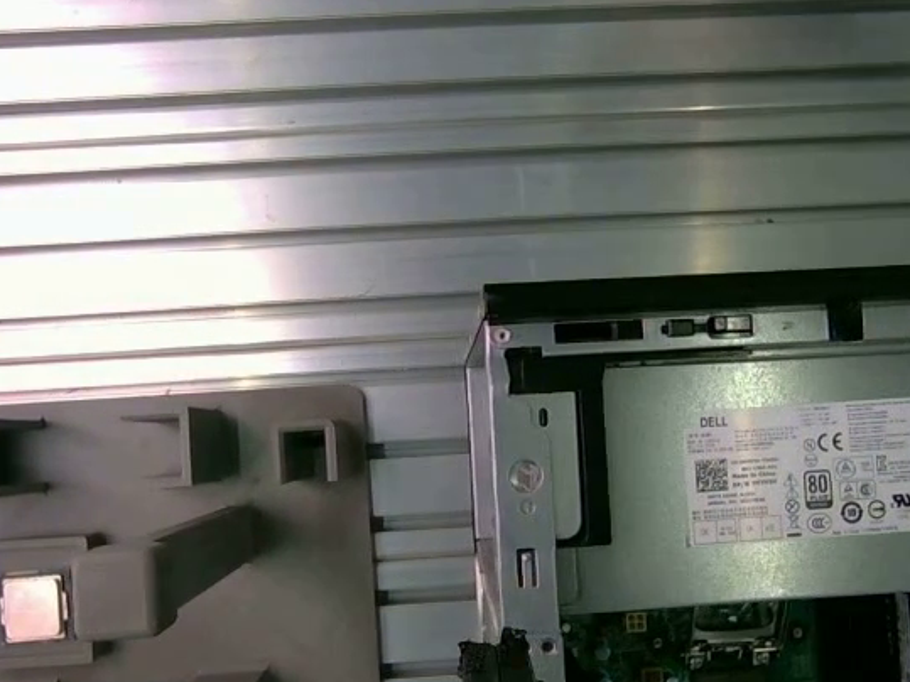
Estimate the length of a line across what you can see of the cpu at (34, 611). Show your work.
Real size ≈ 3.5 cm
Edge pixels: (34, 573), (34, 640)
Size in the image = 640 − 573 = 67 px
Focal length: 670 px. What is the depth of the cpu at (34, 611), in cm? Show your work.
Distance from the camera = focal length × real size / size in the image = 670 × 3.5 / 67 = 35.0 cm
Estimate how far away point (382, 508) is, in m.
0.367
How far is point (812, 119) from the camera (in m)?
0.380
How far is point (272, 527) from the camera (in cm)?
35.9
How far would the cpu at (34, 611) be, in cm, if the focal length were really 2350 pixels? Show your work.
Distance from the camera = focal length × real size / size in the image = 2350 × 3.5 / 67 = 122.8 cm
